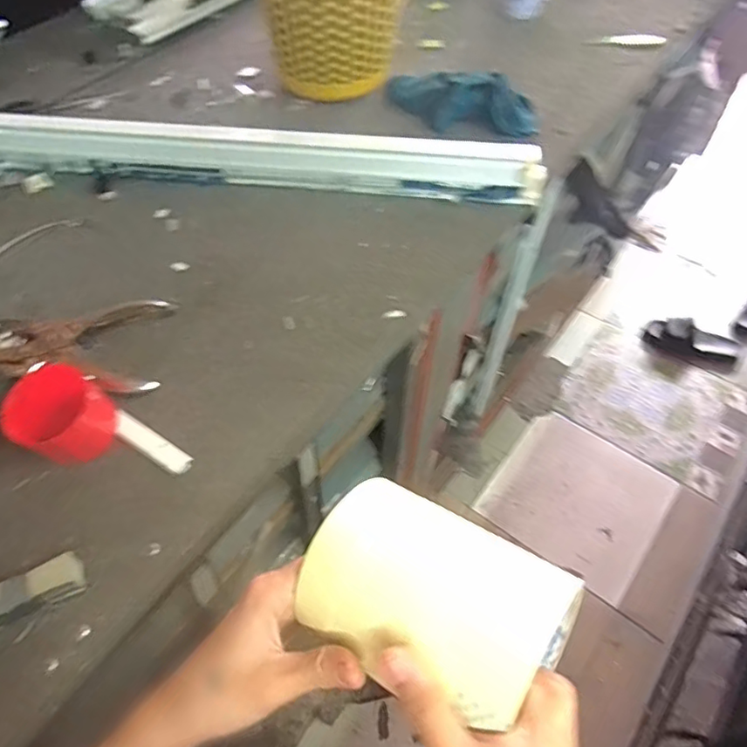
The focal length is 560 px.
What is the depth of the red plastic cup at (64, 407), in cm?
43.8
